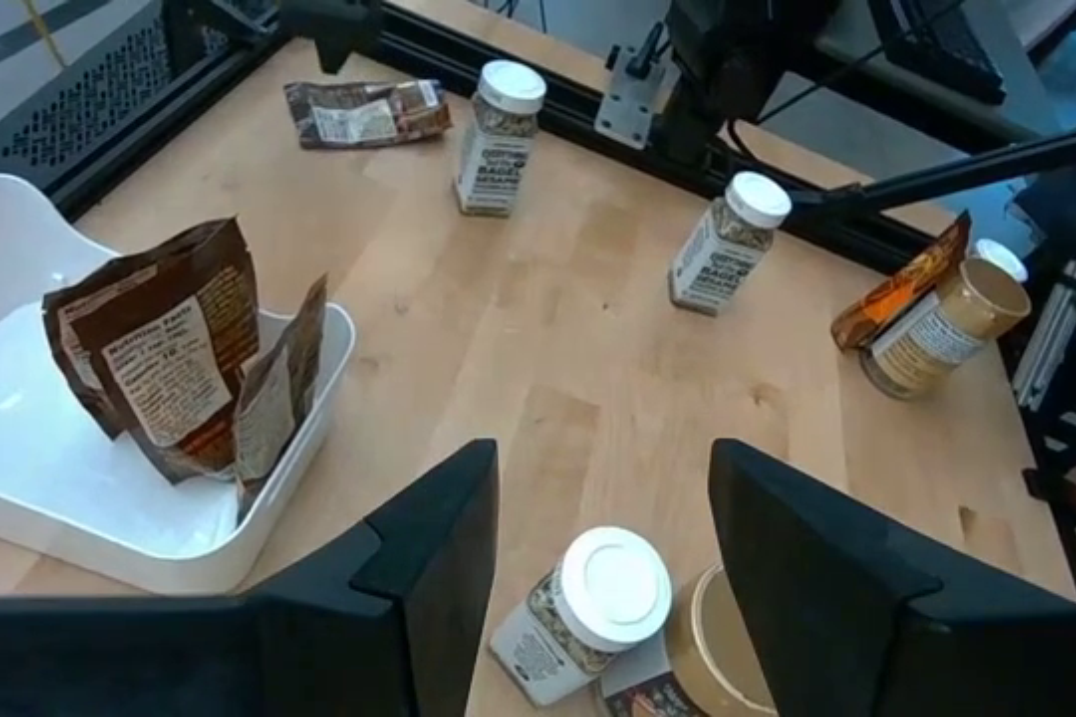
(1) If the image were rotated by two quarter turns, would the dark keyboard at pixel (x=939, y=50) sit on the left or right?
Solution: Left
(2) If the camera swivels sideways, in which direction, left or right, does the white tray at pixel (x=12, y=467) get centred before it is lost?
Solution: Left
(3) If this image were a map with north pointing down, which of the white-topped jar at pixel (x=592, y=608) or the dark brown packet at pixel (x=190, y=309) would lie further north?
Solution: The white-topped jar
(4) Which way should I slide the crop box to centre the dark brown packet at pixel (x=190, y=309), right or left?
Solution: Left
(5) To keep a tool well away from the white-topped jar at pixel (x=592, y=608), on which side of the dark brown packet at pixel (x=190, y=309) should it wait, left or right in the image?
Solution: Left
